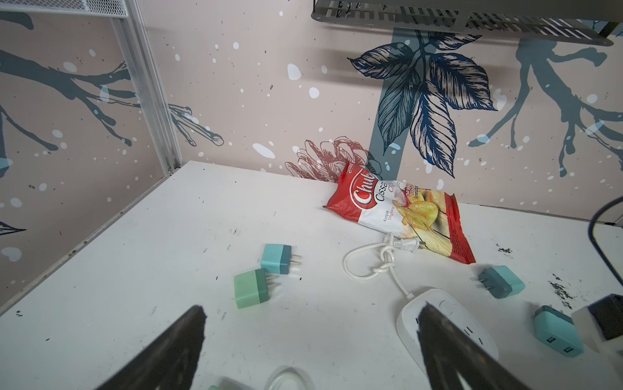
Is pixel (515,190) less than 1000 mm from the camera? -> yes
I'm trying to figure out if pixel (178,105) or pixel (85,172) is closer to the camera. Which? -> pixel (85,172)
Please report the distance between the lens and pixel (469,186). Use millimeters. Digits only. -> 572
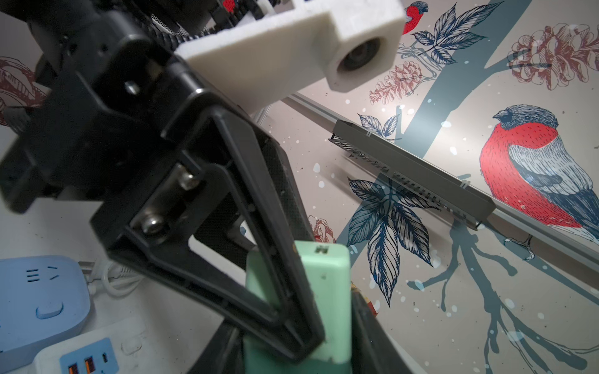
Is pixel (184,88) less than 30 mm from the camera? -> no
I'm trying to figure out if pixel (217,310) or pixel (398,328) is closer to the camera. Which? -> pixel (217,310)
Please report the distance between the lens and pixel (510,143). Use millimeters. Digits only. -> 539
